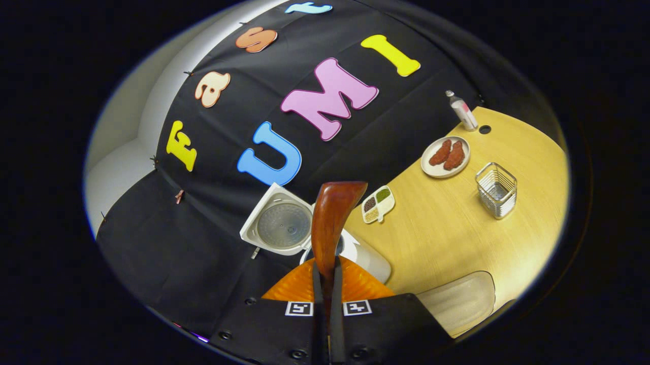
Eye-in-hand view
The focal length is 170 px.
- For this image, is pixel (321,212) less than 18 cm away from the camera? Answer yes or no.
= yes
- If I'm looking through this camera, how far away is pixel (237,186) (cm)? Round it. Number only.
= 85
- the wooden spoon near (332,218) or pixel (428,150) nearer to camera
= wooden spoon near (332,218)
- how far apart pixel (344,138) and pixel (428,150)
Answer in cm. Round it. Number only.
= 38
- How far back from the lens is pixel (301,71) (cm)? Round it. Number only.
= 54
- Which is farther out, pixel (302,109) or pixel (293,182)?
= pixel (293,182)
